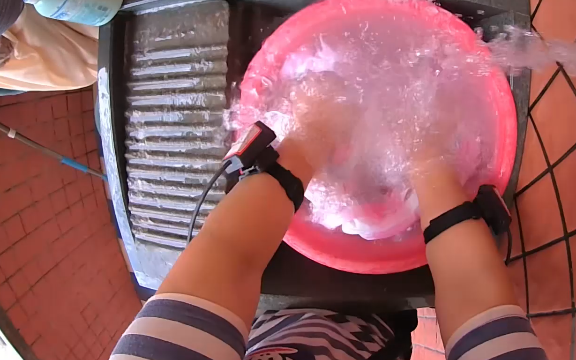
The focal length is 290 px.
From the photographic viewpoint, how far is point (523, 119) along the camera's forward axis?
325 mm

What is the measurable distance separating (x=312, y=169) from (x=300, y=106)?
3.81 inches

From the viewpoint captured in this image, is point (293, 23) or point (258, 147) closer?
point (258, 147)

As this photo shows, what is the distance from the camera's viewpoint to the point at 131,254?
502mm

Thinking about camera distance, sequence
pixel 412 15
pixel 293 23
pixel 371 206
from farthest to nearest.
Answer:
pixel 371 206, pixel 293 23, pixel 412 15

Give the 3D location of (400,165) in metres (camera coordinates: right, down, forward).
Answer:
(0.156, -0.018, 0.382)

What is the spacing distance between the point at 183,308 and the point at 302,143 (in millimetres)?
239

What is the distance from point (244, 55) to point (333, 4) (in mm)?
166

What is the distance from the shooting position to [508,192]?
0.372 metres

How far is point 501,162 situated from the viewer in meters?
0.353

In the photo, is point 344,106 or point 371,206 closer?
point 344,106

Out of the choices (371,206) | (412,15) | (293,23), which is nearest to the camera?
(412,15)

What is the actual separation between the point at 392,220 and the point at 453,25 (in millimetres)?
299

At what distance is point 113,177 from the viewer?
0.448m

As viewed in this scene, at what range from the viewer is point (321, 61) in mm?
371

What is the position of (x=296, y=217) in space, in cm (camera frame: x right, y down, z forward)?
(1.4, 6.7, 50.8)

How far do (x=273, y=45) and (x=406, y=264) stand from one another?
1.327ft

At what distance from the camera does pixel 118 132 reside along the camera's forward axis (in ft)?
1.433

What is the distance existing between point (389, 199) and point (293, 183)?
0.587 feet

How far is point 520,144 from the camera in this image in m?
0.338

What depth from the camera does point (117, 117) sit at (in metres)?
0.430

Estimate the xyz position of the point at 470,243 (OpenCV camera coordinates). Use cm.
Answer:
(19.6, 7.7, 26.4)
